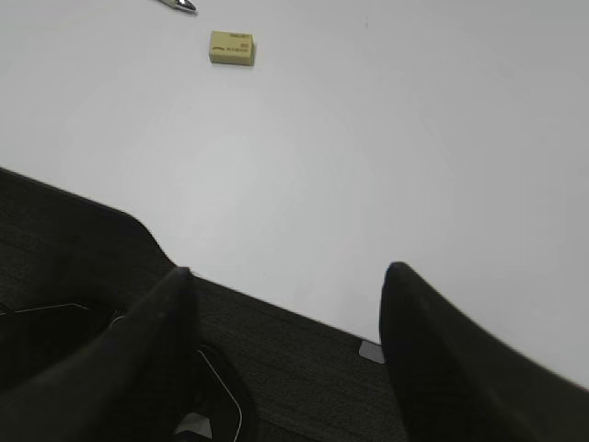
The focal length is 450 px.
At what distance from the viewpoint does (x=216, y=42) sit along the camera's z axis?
0.342 m

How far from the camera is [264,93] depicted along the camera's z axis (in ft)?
1.125

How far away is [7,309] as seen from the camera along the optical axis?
0.938m

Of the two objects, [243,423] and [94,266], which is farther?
[94,266]

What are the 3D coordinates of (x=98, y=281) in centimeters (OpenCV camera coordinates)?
(-42.5, 16.5, 97.6)

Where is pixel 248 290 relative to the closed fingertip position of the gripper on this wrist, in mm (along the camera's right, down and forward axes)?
(-31, 32, 179)

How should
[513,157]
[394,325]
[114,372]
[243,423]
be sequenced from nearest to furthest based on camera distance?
[114,372]
[394,325]
[513,157]
[243,423]

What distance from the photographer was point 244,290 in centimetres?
30.0

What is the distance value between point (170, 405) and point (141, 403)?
2.0 cm

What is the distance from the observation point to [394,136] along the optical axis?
1.099ft

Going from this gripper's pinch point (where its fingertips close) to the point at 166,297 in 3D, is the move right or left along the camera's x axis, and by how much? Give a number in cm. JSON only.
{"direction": "left", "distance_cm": 2.7}

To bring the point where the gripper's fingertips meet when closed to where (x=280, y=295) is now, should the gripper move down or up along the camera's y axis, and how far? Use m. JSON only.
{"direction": "down", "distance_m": 0.035}

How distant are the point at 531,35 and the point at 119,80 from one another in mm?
324

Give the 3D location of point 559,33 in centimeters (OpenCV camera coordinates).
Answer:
(21.0, -13.6, 36.4)

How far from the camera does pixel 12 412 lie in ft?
0.203

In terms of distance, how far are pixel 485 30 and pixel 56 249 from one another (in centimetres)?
95.2

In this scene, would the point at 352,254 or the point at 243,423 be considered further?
the point at 243,423

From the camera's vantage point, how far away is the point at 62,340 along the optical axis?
0.790 metres

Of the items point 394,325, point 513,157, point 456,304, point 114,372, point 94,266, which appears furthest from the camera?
point 94,266

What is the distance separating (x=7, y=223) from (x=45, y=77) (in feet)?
2.672

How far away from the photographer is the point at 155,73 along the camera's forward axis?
0.345m

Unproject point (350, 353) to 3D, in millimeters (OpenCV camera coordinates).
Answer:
(113, 313, 952)

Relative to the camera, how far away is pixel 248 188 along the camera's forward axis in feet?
1.052

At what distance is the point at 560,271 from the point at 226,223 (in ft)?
0.752

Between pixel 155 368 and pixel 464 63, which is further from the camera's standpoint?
pixel 464 63

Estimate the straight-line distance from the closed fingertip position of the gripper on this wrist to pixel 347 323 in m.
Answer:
0.186

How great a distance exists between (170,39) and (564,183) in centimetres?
31.3
